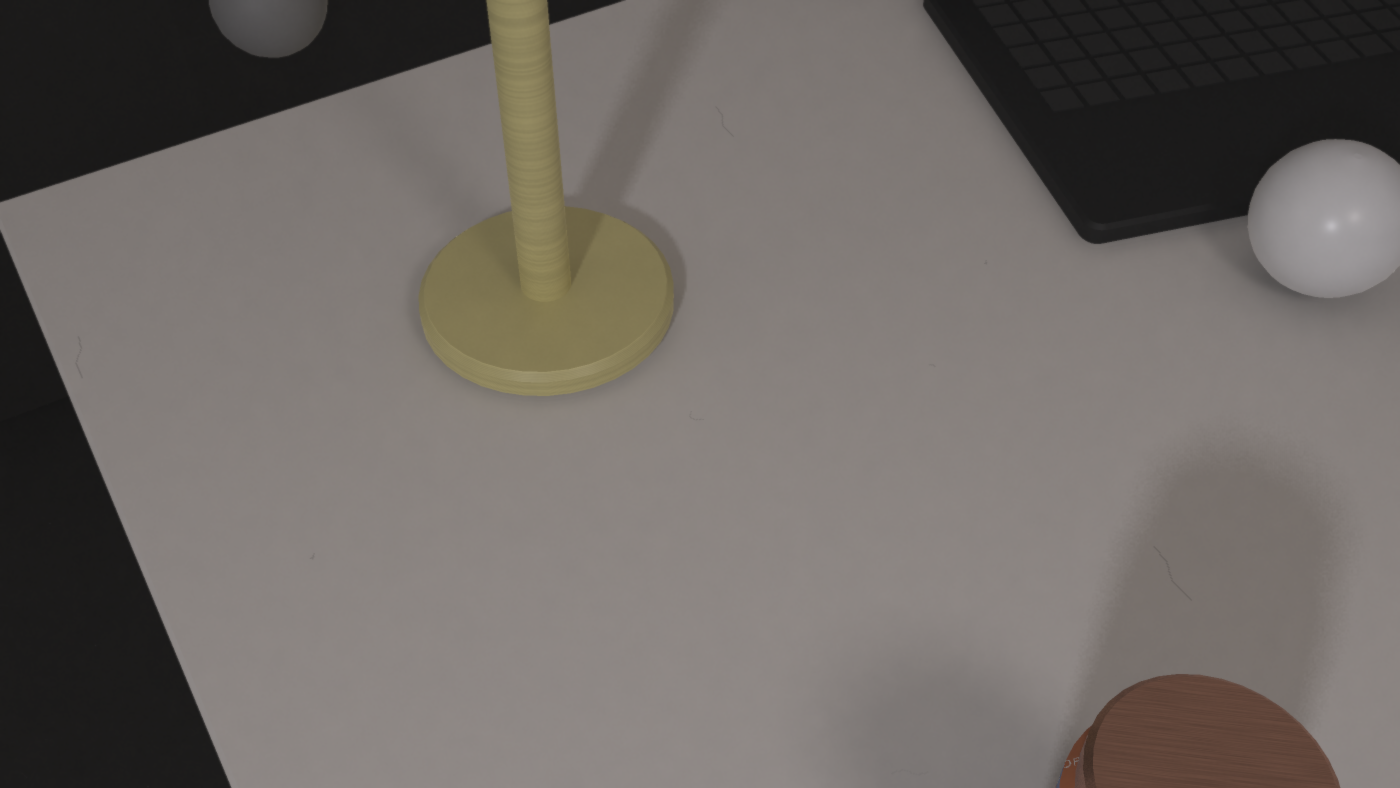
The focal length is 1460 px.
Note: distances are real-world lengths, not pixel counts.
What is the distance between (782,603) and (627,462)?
3.46 inches

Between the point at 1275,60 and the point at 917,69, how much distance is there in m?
0.178

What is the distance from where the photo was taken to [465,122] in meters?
0.719

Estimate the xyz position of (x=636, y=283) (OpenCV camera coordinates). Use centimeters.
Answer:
(-2.7, -4.7, 62.1)

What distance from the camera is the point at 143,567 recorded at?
1.769ft

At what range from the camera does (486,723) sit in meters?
0.495

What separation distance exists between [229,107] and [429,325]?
1426 mm

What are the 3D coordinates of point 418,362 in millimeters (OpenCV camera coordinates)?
(-117, -13, 609)

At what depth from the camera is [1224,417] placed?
589 millimetres

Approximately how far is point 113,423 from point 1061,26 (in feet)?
1.626

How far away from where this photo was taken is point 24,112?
1320 mm

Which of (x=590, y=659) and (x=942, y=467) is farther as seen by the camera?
(x=942, y=467)

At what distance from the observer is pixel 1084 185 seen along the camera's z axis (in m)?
0.669

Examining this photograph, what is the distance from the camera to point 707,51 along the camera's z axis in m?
0.760

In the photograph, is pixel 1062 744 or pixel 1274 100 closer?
pixel 1062 744

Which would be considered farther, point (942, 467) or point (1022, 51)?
point (1022, 51)

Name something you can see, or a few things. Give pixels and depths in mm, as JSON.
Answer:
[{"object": "ball", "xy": [1328, 218], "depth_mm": 591}]

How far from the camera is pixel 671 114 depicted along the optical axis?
723mm
